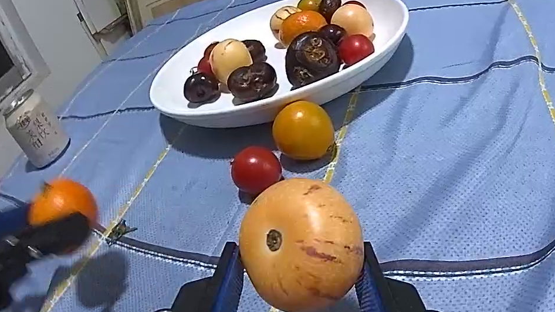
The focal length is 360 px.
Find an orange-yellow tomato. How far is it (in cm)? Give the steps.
Location: (298, 233)
Endpoints: (272, 185), (331, 303)
Span in pixels = sqrt((331 - 272)**2 + (303 - 185)**2) = 132 px
True span ~ 4.0 cm
Depth = focal length * true span / span in pixels = 360 * 4.0 / 132 = 10.9 cm
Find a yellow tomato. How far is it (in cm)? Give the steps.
Location: (302, 130)
Endpoints: (272, 130), (333, 130)
Span in pixels = 333 - 272 = 61 px
True span ~ 3.8 cm
Depth = focal length * true span / span in pixels = 360 * 3.8 / 61 = 22.4 cm
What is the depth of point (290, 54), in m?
0.274
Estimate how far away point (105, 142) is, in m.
0.362
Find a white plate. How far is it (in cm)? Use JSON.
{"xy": [390, 14], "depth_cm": 31.7}
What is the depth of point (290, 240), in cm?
10.0
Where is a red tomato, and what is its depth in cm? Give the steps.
Location: (256, 167)
Endpoints: (233, 182), (275, 156)
Span in pixels = sqrt((275 - 233)**2 + (182 - 156)**2) = 49 px
True span ~ 3.0 cm
Depth = focal length * true span / span in pixels = 360 * 3.0 / 49 = 22.0 cm
